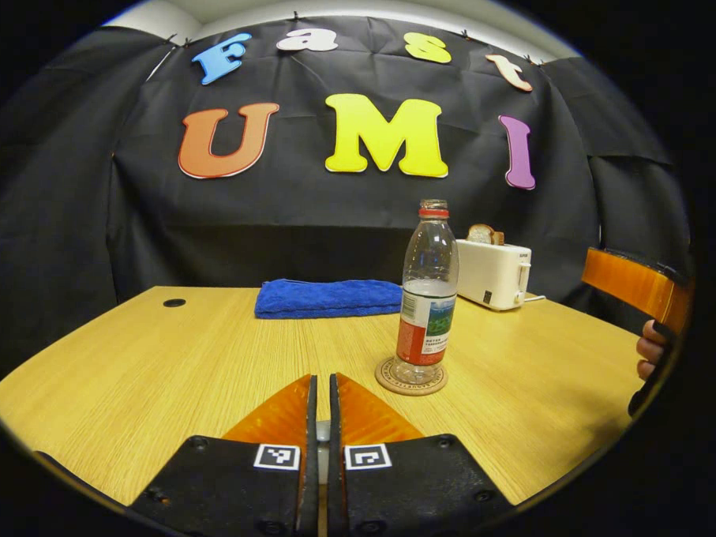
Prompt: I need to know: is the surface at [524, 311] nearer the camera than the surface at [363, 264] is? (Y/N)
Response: Y

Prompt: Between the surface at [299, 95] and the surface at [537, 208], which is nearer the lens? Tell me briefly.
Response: The surface at [299, 95] is in front.

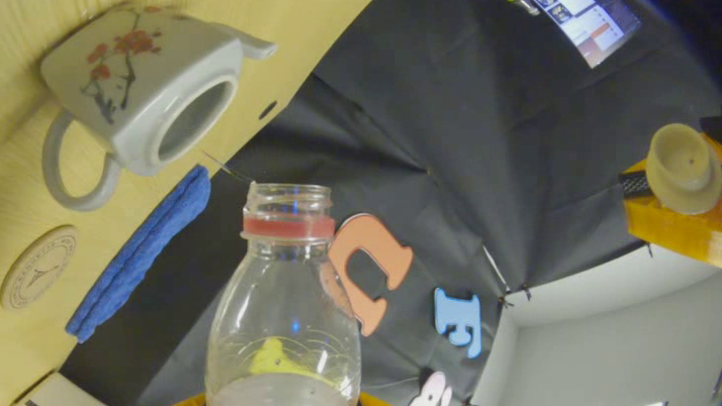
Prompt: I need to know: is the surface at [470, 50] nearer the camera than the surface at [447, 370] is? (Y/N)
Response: Y

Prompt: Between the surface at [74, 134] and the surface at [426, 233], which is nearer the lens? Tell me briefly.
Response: The surface at [74, 134] is in front.

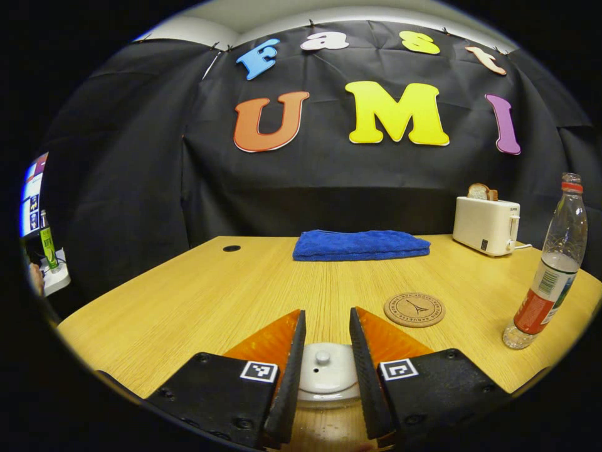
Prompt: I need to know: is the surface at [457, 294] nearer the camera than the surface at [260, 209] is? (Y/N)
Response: Y

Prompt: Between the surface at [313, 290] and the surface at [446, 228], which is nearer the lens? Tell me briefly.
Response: The surface at [313, 290] is in front.

